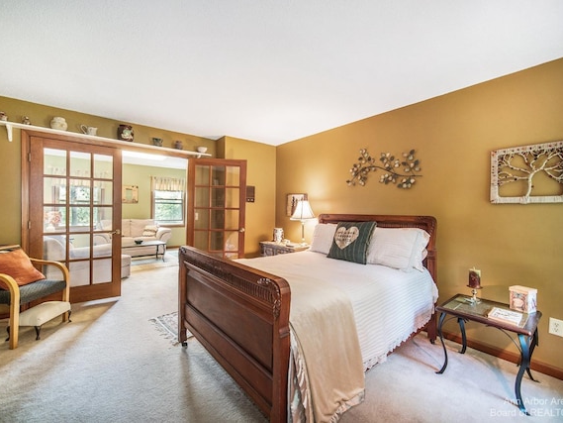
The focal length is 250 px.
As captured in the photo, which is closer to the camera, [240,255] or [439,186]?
[439,186]

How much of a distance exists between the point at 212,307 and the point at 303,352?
2.93 feet

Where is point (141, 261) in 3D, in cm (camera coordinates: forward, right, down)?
(571, -328, 116)

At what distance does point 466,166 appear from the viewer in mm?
2431

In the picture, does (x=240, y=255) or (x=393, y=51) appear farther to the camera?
(x=240, y=255)

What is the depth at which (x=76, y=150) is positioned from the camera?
305 centimetres

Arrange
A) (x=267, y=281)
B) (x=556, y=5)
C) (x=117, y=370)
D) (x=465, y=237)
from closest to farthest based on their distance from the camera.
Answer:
(x=267, y=281), (x=556, y=5), (x=117, y=370), (x=465, y=237)

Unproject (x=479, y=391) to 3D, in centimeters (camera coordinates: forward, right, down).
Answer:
(178, 138, 126)

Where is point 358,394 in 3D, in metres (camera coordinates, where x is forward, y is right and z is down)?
(1.52, 0.47, 1.11)

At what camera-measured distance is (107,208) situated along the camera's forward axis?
3.33 m

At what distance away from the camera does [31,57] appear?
1.96 metres

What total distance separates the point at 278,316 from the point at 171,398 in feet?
3.63

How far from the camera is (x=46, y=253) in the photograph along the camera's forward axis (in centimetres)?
296

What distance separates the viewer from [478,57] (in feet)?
6.54

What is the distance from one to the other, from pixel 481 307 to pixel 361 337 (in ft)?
3.60

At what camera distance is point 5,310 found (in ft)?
8.89

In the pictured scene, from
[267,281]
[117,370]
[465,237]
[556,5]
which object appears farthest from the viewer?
[465,237]

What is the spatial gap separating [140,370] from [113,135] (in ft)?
9.79

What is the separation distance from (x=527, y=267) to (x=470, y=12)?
6.48 ft

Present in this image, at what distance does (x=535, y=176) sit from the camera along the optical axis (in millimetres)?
2079

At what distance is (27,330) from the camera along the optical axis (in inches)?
95.7

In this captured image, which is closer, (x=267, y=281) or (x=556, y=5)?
(x=267, y=281)

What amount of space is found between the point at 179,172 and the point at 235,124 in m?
4.94
